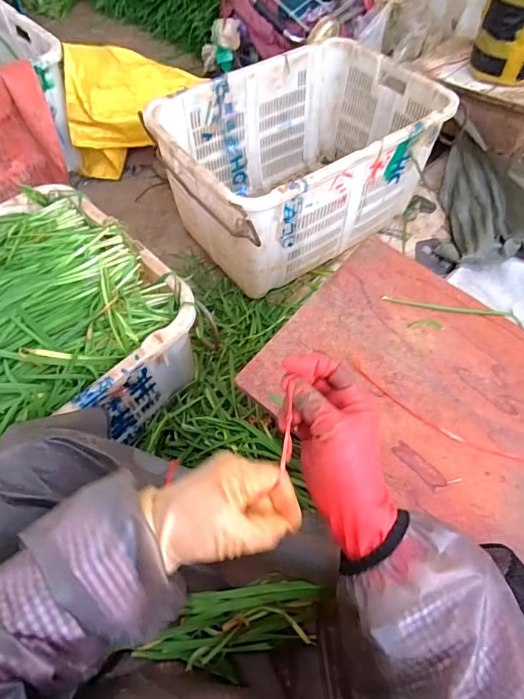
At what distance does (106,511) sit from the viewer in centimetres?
30.6

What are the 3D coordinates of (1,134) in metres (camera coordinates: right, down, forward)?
(-0.669, -0.552, 1.072)

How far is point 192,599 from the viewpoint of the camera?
1.467 feet

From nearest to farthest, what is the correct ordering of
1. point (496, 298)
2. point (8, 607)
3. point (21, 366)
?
point (8, 607)
point (21, 366)
point (496, 298)

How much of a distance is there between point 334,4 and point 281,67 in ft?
1.61

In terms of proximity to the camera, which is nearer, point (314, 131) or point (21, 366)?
point (21, 366)

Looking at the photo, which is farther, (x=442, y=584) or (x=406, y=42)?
(x=406, y=42)

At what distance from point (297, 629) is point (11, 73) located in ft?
4.22

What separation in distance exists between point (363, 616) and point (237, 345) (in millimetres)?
756

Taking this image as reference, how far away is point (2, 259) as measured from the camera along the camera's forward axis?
68.5 centimetres

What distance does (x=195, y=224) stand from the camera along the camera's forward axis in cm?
116.6

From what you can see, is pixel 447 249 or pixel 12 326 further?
pixel 447 249

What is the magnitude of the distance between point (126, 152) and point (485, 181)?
1.17 m

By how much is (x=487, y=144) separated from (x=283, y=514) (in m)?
1.46

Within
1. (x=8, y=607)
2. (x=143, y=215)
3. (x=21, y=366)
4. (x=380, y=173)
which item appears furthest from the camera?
(x=143, y=215)

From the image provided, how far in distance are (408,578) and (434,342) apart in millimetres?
445

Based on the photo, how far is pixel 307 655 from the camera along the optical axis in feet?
1.38

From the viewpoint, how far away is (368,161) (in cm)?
97.2

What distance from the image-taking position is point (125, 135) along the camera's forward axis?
1.32 m

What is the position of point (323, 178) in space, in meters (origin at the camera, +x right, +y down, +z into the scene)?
(0.132, -0.369, 0.904)

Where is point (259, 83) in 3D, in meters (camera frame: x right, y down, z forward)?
(-0.007, -0.757, 1.189)

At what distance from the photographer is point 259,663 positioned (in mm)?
414

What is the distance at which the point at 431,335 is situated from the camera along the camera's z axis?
674 millimetres
